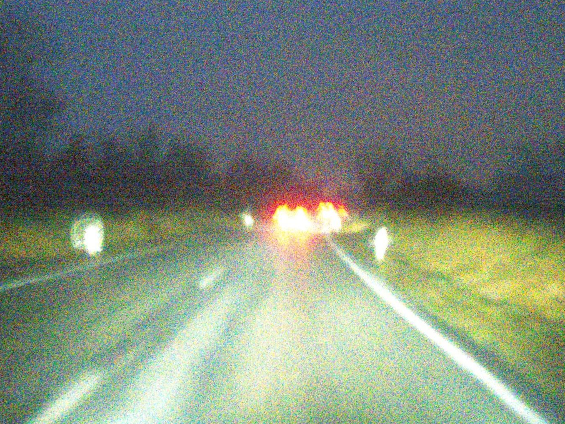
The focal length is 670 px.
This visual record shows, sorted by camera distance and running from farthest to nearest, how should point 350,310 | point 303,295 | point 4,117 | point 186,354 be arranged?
point 4,117
point 303,295
point 350,310
point 186,354

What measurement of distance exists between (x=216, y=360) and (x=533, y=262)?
458 inches

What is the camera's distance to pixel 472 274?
1727 cm

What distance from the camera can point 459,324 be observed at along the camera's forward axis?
9525mm

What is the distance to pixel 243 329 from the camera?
854cm

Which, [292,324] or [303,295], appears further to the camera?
[303,295]

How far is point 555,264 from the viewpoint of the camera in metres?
15.0

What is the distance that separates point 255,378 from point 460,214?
2487 centimetres

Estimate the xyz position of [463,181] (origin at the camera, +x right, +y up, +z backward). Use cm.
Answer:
(834, 133, -3077)

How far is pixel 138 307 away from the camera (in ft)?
34.9

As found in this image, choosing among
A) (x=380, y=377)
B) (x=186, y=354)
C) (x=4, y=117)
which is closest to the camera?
(x=380, y=377)

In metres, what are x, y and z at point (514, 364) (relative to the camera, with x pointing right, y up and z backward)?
(2.42, -1.52, -7.00)

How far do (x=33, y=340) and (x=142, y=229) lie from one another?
30614 mm

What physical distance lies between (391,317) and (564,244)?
8.58 metres

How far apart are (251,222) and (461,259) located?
162 ft

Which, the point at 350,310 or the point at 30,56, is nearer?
the point at 350,310

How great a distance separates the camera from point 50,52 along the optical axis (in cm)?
3387

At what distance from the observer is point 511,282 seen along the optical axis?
576 inches

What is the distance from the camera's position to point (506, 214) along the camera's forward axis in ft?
82.4

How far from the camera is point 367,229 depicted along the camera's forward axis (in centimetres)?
2170

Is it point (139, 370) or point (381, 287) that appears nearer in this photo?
point (139, 370)

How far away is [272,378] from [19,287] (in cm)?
871

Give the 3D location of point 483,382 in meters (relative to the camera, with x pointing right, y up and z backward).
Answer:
(1.94, -1.56, -6.45)
